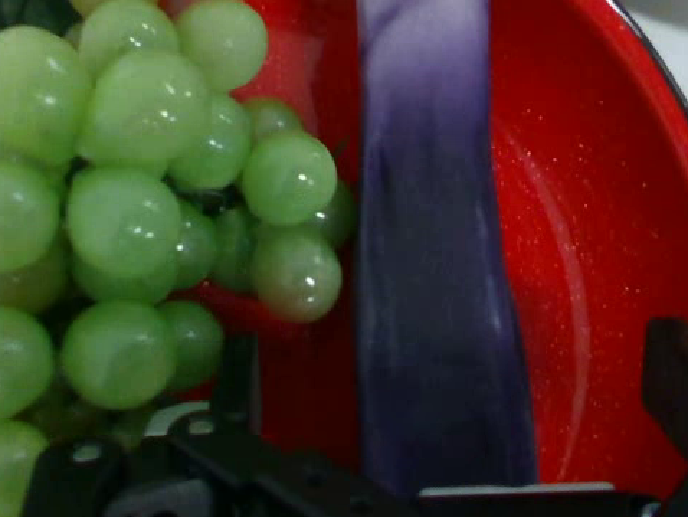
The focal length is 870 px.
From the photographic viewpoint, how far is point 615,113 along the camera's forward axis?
215 mm

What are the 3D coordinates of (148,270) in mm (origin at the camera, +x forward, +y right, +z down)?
(155, -35, 2)

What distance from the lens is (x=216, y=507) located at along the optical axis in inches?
5.02

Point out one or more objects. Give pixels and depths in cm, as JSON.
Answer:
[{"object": "eggplant", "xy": [436, 280], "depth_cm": 18.7}, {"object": "green grapes", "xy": [89, 251], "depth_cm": 14.9}]

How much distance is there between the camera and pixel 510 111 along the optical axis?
232 mm

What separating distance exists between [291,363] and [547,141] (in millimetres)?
88

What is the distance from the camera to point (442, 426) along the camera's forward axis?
18.6 centimetres

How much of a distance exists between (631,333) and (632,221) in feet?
0.09

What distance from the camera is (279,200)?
18.7 centimetres

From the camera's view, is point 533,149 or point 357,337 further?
point 533,149

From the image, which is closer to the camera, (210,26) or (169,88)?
(169,88)

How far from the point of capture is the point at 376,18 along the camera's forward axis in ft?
0.63

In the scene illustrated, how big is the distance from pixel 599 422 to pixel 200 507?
0.13 m

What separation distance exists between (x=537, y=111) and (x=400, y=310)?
74mm

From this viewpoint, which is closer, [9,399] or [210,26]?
[9,399]

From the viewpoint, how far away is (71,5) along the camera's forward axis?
198 mm

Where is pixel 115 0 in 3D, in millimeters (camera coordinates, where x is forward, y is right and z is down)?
(176, -47, -53)

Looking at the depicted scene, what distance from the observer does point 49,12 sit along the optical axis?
198mm
